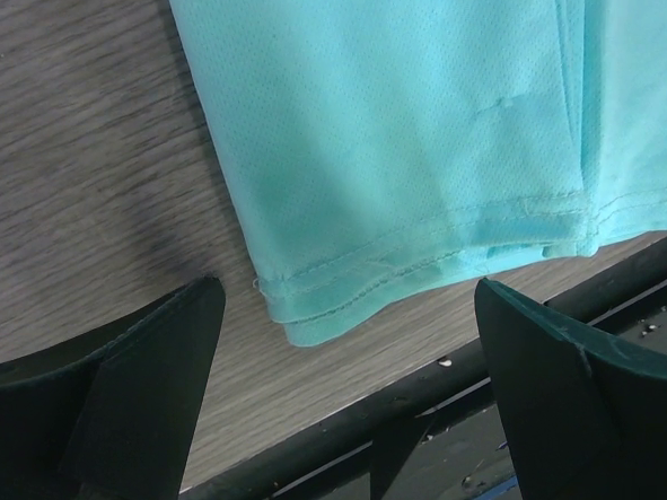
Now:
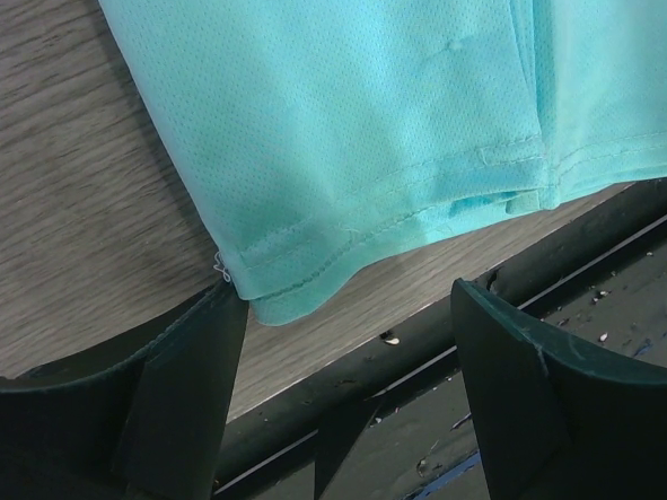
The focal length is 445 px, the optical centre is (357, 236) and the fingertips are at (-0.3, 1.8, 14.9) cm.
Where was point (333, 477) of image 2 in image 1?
[389, 487]
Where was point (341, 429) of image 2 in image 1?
[394, 443]
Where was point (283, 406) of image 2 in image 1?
[342, 419]
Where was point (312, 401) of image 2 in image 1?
[367, 415]
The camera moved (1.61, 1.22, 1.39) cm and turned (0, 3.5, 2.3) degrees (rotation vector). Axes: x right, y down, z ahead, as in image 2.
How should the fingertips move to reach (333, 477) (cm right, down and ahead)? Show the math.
Same point in image 1: (389, 487)
Lens distortion: small
With the camera's turn undone = (389, 487) rotated by (0, -3.5, -2.3) degrees = (372, 485)
Parallax in x = 372 - 333 = 39 px
Pixels from centre = 372 - 357 = 15 px
Depth = (focal length * move right - pixels from centre * move ahead) / parallax = (445 * 1.61 - 15 * 1.39) / 39 = (716.45 - 20.85) / 39 = 695.6 / 39 = 17.8 cm
Right of the camera ≈ -1.0 cm
Down from the camera ≈ 9.8 cm
Offset = (right, down, depth) - fingertips = (-1.0, 9.8, 17.8) - (-0.3, 1.8, 14.9) = (-0.7, 8.0, 2.9) cm
Between the fingers? no
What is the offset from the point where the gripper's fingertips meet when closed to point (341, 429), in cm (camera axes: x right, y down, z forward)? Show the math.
Same point in image 1: (394, 443)
Lens distortion: small
With the camera's turn undone = (394, 443) rotated by (0, -3.5, -2.3) degrees = (375, 441)
Parallax in x = 375 - 341 = 34 px
Pixels from centre = 375 - 357 = 18 px
Depth = (focal length * move right - pixels from centre * move ahead) / parallax = (445 * 1.61 - 18 * 1.39) / 34 = (716.45 - 25.02) / 34 = 691.43 / 34 = 20.3 cm
Right of the camera = (x - centre x) * depth / focal length = (341 - 357) * 20.3 / 445 = -0.7 cm
Down from the camera = (y - centre y) * depth / focal length = (429 - 236) * 20.3 / 445 = 8.8 cm
Offset = (right, down, depth) - fingertips = (-0.7, 8.8, 20.3) - (-0.3, 1.8, 14.9) = (-0.4, 7.0, 5.4) cm
Between the fingers? no
